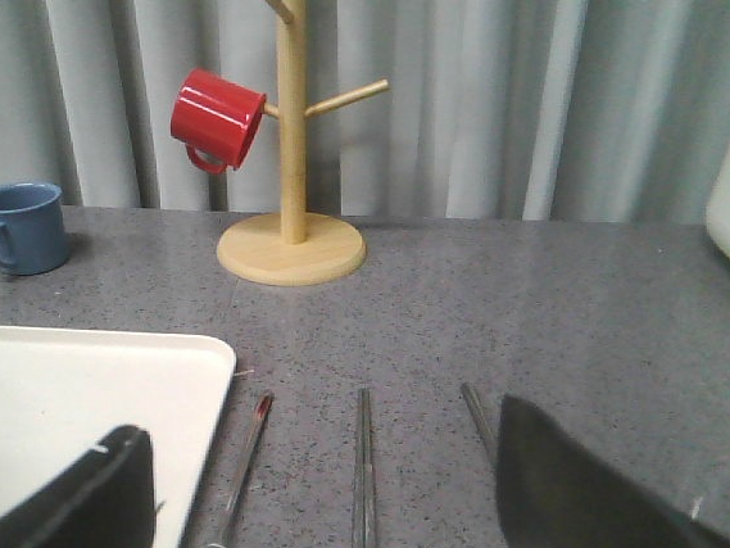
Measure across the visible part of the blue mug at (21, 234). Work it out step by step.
Actual size ~ 9.0 cm
Endpoints: (15, 183), (27, 273)
Size in the image = sqrt((27 - 15)**2 + (273 - 183)**2) = 91 px
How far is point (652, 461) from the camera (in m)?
0.389
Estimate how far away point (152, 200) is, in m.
0.748
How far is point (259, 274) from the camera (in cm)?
57.7
